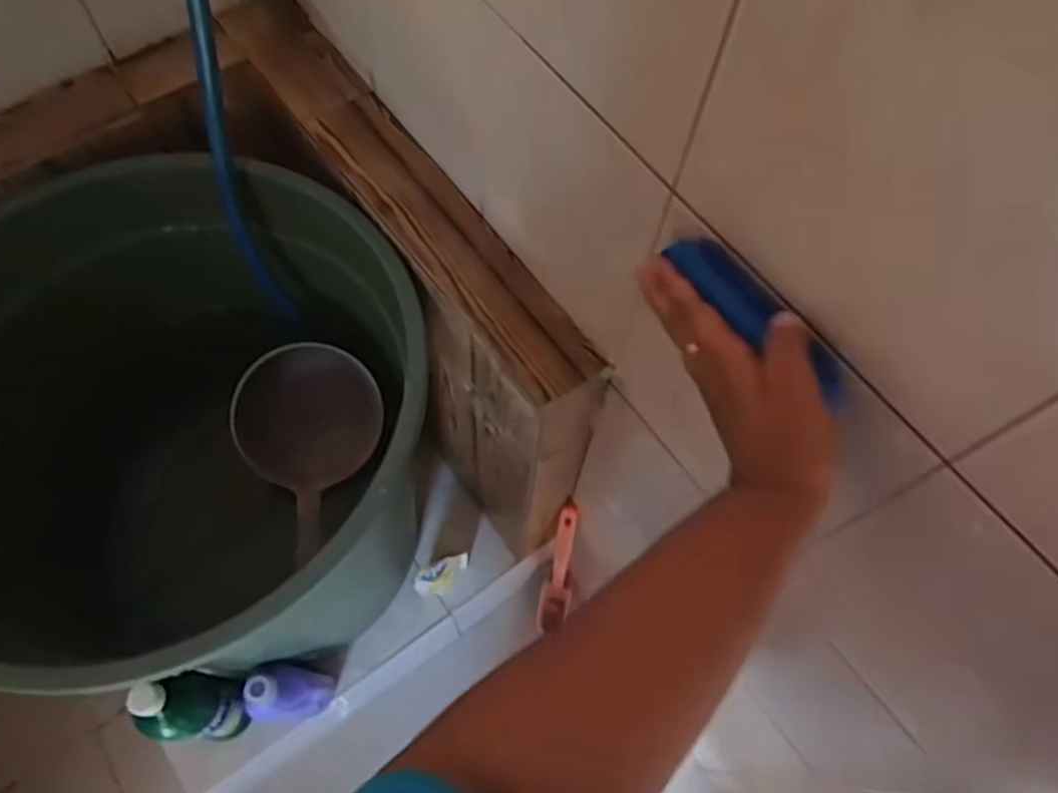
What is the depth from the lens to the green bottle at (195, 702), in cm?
84.7
